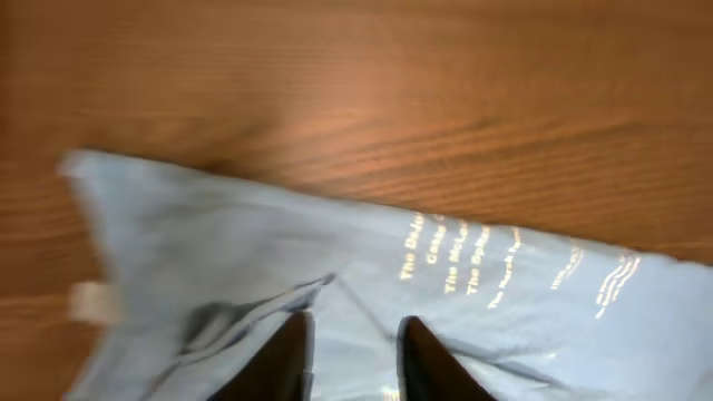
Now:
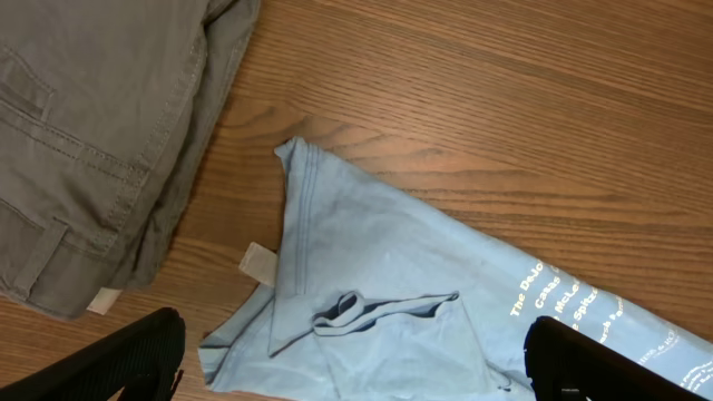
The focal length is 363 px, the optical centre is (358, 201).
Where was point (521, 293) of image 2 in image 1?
[409, 253]
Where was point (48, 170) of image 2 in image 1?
out of view
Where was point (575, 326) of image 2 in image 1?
[475, 273]
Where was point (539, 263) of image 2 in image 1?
[418, 216]
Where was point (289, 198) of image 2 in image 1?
[103, 222]
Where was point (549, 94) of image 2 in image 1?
[377, 24]
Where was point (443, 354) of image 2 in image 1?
[341, 341]
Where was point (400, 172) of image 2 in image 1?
[227, 157]
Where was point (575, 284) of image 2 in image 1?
[462, 228]
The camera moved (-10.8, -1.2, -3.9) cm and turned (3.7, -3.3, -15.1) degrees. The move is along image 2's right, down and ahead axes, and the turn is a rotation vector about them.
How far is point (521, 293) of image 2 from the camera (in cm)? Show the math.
In image 1: (409, 253)
Lens distortion: small
Without the rotation = (409, 253) rotated by (-3.7, 3.3, 15.1) degrees = (412, 292)
Shift in x = 412 - 521 = -109 px
Pixels from centre = 412 - 358 = 54 px
Depth = (focal length * move right - pixels from centre * move ahead) / shift = (363 * (-10.8) - 54 * (-3.9)) / (-109) = (-3920.4 - (-210.6)) / (-109) = -3709.8 / (-109) = 34.0 cm
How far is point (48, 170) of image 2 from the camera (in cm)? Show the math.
In image 1: out of view, so can't triangulate
Depth ≈ 20.6 cm
